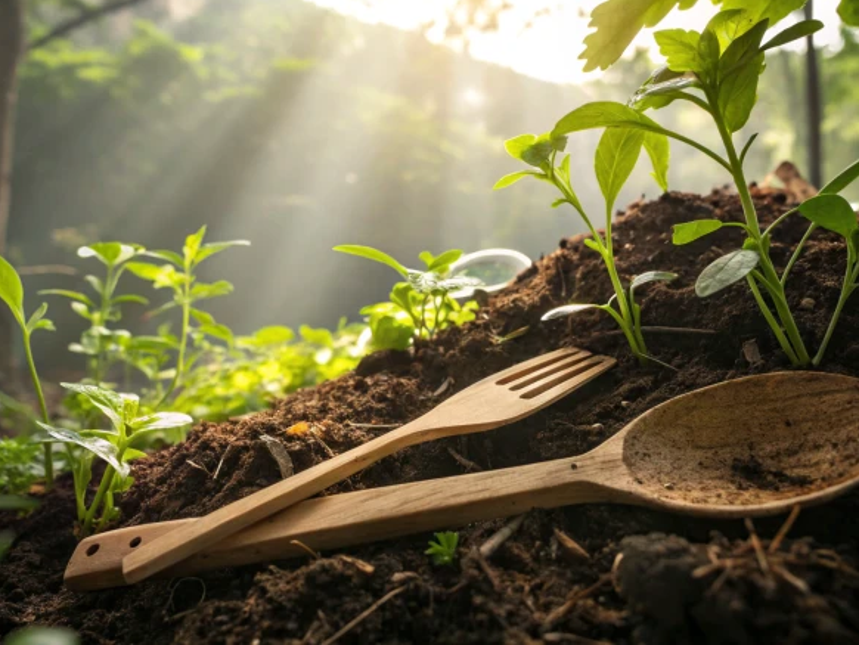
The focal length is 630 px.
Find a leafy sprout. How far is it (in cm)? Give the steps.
Location: (108, 450)
Edges: (80, 535), (129, 394)
Size in pixels = √((129 − 80)² + (535 − 394)²) = 149 px
True size ≈ 5.3 cm
Distance from the camera = focal length × true size ÷ size in pixels = 630 × 5.3 ÷ 149 = 22.4 cm
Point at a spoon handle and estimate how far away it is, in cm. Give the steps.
Location: (349, 520)
Edges: (65, 573), (605, 489)
Size in pixels = √((605 − 65)² + (573 − 489)²) = 546 px
True size ≈ 16.6 cm
Distance from the camera = focal length × true size ÷ size in pixels = 630 × 16.6 ÷ 546 = 19.2 cm
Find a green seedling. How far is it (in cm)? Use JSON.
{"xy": [27, 325], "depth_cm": 24.9}
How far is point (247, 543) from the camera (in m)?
0.189
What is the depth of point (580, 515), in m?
0.194
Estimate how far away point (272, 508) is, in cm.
19.2
